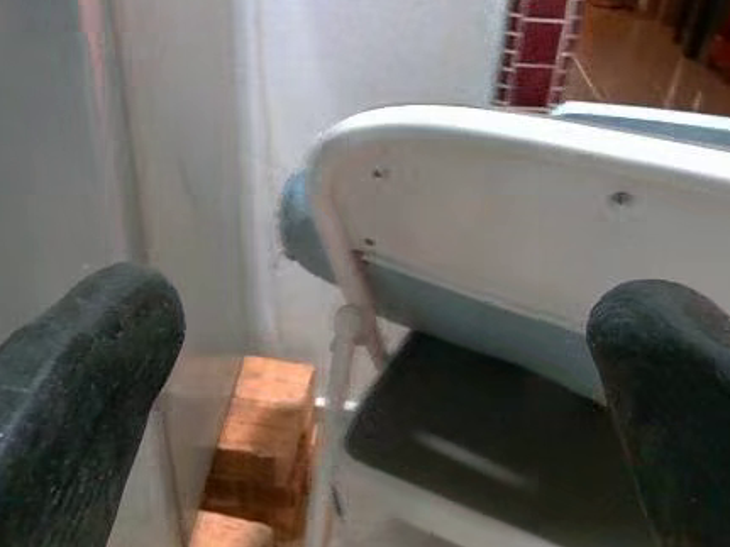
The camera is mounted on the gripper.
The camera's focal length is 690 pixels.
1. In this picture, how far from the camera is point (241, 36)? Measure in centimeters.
82.0 centimeters.
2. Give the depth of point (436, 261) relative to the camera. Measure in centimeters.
49.4 centimeters.
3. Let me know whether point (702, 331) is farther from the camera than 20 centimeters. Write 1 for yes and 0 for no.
0
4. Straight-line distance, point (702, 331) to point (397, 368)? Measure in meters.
0.624 meters.
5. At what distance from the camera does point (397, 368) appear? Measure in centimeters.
70.1 centimeters.
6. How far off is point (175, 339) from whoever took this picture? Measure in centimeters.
9.9 centimeters.
